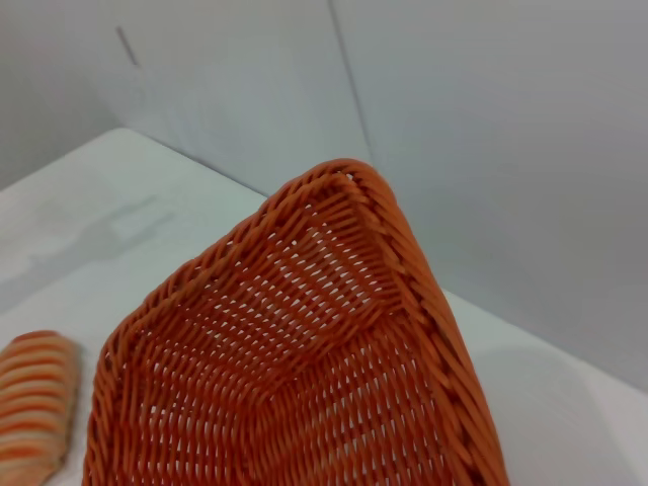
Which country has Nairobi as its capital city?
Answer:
Nairobi is the capital city of Kenya.
How far does the spot at <307, 91> lie from the point of view of this shot (mm)? Don't use digits.
Answer:
four hundred twenty-nine millimetres
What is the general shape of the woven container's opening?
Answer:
The opening appears roughly rectangular with rounded corners.
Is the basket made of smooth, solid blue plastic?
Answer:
No, it is woven and reddish-orange.
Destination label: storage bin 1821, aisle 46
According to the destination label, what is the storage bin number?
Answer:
The storage bin number is 1821.
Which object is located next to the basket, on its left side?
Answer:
A striped, bread-like item lies to the left of the basket.
Could you tell me how far apart the bread seen at <35, 406> and the basket seen at <305, 354> really are (mm)? Don't use digits.
Answer:
one hundred ninety-two millimetres
